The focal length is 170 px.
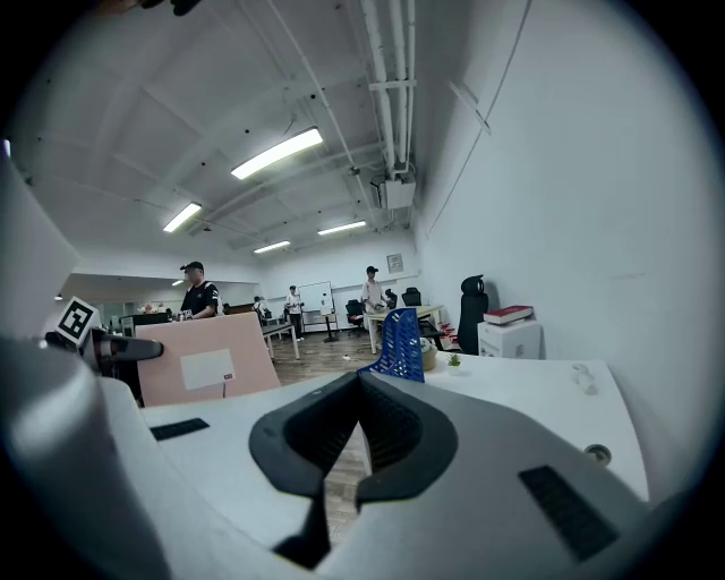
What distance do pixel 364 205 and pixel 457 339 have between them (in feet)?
12.52

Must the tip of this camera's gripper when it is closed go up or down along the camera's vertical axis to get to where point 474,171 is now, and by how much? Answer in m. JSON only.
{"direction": "up", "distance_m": 1.037}

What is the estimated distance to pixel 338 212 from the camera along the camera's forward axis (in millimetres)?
4441

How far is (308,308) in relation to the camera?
5.81 metres

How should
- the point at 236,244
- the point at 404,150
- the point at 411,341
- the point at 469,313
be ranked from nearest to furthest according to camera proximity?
the point at 411,341 < the point at 469,313 < the point at 404,150 < the point at 236,244

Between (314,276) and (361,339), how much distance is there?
277.9cm

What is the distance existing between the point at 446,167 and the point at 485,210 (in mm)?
899

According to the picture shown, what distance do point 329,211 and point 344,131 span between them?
2.31 meters

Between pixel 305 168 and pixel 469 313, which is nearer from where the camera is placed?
pixel 469 313

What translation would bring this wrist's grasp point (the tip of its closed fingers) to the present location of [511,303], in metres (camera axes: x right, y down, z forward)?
(1.120, 0.061, 0.916)

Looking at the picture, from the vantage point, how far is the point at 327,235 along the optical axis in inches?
212.93

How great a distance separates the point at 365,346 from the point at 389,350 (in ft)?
10.87

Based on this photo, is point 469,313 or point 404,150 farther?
point 404,150

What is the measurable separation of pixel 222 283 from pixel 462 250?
680.5 cm

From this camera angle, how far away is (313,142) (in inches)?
59.21

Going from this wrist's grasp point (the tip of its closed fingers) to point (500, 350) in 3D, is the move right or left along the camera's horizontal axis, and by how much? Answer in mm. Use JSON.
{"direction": "right", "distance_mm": 793}

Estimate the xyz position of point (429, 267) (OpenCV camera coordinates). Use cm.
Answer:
(155.6, -44.1, 367.2)

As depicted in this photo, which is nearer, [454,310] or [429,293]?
[454,310]

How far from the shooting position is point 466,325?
1.44 m

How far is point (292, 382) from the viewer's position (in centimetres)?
229.7

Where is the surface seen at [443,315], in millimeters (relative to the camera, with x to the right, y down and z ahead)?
(1552, 522, 3001)

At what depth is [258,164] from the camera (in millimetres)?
1635

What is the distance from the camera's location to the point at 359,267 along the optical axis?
18.247ft

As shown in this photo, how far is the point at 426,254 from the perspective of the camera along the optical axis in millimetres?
3802

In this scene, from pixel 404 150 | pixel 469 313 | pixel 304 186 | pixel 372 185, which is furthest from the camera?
pixel 304 186

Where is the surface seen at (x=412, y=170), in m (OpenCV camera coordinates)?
(0.906, -2.023, 2.559)

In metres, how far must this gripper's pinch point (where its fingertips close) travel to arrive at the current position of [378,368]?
0.58
